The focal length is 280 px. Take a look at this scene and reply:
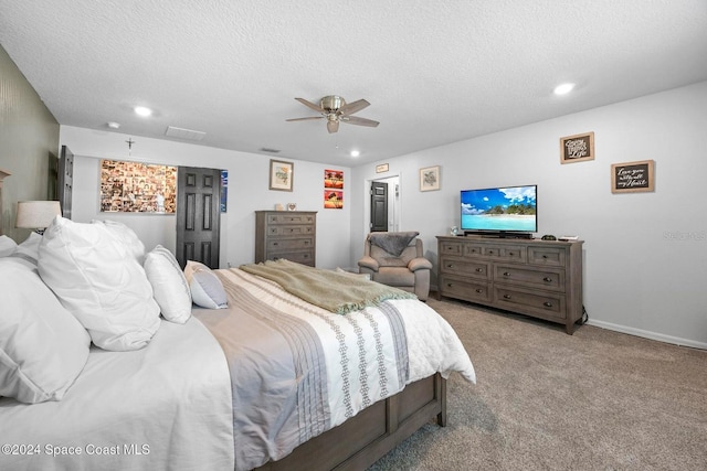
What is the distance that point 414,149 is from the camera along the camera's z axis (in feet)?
16.6

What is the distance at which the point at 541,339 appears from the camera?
2.86m

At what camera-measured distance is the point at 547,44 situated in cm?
208

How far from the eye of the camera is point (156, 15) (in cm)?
182

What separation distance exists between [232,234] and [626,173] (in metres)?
5.64

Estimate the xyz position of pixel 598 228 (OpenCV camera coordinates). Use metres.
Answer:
(2.85, -0.08, 3.25)

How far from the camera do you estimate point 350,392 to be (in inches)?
49.1

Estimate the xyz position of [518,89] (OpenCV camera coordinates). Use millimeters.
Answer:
(1649, -1456, 2787)

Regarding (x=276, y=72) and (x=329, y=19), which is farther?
(x=276, y=72)

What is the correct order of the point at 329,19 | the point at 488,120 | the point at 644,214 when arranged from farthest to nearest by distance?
the point at 488,120 → the point at 644,214 → the point at 329,19

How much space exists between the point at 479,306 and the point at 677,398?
2122mm

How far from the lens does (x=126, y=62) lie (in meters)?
2.31

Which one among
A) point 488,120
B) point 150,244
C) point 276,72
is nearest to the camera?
point 276,72

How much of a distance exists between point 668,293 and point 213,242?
586 centimetres

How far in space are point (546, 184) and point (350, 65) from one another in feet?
9.65

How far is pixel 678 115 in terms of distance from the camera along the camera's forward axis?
275 cm

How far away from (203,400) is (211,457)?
7.3 inches

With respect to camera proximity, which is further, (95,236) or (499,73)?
(499,73)

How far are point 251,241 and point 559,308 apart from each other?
4837 millimetres

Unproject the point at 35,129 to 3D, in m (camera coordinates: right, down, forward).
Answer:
(-3.32, -1.11, 2.92)

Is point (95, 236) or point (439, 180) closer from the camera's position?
point (95, 236)

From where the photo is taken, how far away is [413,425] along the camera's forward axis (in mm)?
1534

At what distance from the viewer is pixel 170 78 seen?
2.57m
